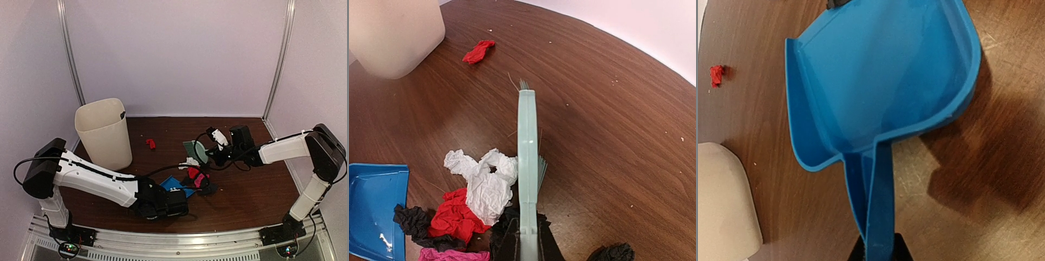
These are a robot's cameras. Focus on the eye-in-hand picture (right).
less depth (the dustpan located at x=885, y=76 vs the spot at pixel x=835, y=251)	the dustpan located at x=885, y=76
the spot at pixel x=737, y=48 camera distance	0.234 metres
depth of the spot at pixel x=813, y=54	0.144 metres
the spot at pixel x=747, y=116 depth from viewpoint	0.233 metres
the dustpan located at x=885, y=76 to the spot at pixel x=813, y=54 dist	0.065 metres
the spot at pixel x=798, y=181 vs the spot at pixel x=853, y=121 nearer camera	the spot at pixel x=853, y=121
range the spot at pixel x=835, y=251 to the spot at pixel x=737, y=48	0.273 metres
